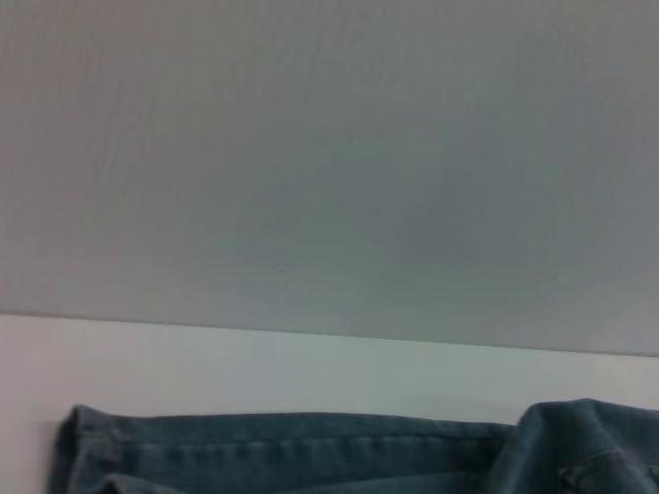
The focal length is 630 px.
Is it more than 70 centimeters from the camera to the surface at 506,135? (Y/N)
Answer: N.
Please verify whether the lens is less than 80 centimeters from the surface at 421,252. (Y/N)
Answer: Y.
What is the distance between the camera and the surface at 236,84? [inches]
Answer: It's about 11.7 inches away.
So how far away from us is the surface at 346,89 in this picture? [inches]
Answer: It's 12.5 inches away.
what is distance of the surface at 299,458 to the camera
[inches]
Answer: About 13.0 inches.
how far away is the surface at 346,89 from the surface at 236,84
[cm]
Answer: Looks like 5.6 centimeters.
